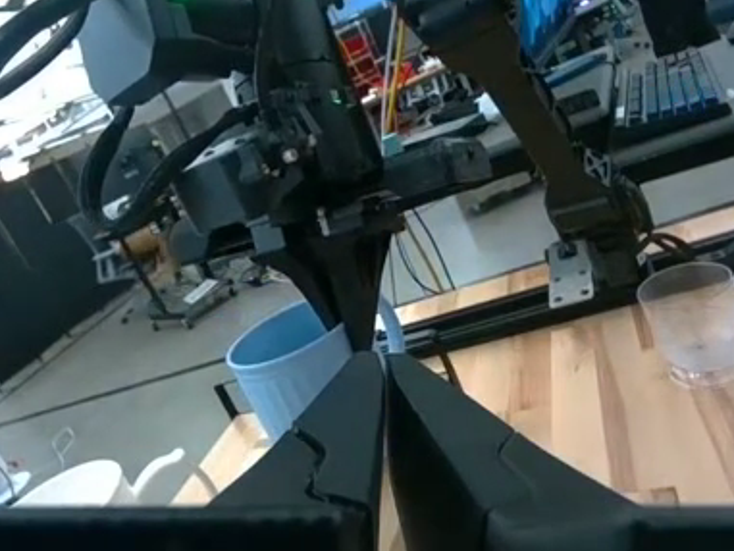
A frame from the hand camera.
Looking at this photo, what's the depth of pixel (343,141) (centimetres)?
~32.1 centimetres
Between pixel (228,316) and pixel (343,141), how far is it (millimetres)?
~4147 millimetres
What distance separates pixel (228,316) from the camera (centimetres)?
~433.6 centimetres
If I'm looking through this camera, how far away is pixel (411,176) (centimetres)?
~32.1 centimetres
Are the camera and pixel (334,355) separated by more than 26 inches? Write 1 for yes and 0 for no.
0
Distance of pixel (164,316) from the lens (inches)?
~184.9 inches
